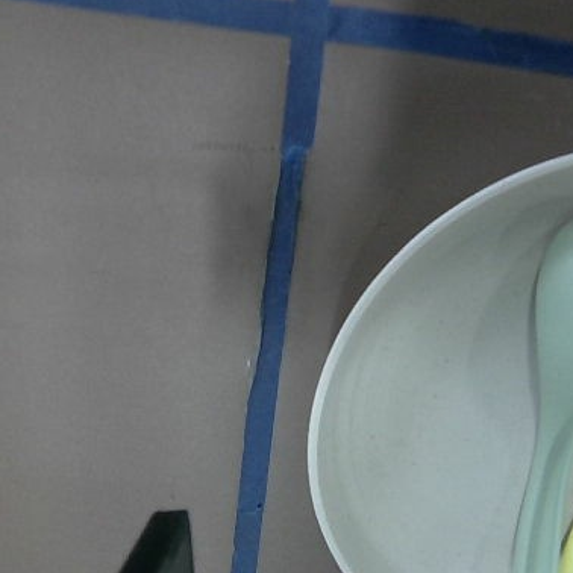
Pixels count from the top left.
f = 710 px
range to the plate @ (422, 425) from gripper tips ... 10.1cm
